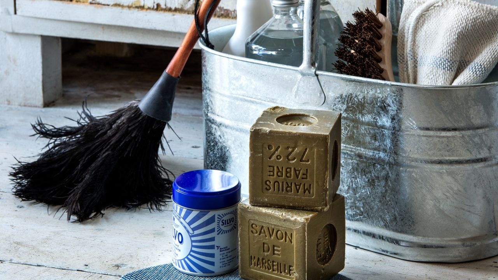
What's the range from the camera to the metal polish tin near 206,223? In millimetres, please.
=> Somewhere near 873 millimetres.
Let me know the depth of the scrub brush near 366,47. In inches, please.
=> 36.7 inches.
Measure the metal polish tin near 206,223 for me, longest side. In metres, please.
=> It comes to about 0.105 metres.
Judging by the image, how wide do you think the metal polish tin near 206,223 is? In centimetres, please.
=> My estimate is 6.3 centimetres.
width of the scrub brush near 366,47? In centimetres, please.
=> 7.3 centimetres, roughly.
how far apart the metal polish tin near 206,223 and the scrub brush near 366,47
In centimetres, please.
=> Around 25.0 centimetres, point to point.
